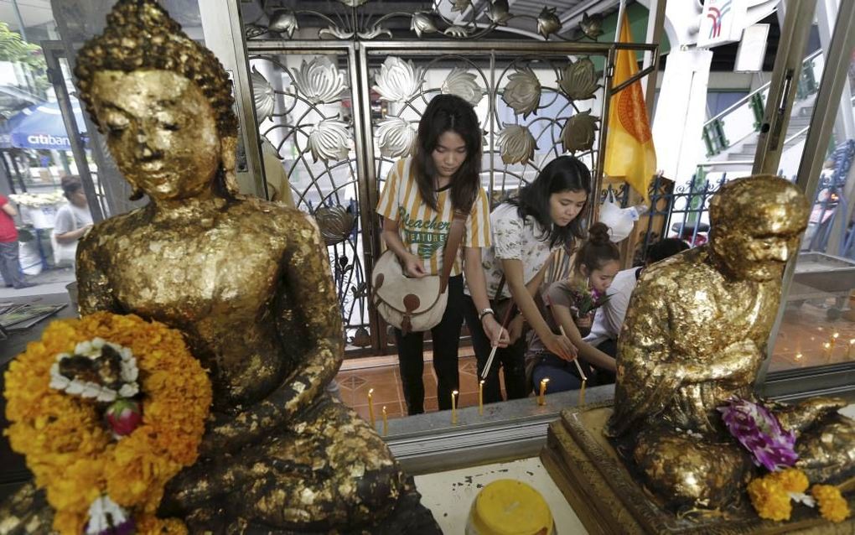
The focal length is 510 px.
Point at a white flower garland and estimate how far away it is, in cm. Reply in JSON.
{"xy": [95, 386], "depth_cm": 46.9}
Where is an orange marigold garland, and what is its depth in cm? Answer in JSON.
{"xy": [795, 489], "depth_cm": 64.3}
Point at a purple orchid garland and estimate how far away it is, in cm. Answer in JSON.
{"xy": [760, 433], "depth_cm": 66.2}
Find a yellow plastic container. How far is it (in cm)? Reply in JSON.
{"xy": [510, 511], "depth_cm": 61.6}
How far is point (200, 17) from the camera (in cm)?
71.4
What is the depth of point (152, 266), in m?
0.57
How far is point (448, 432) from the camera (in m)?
0.94
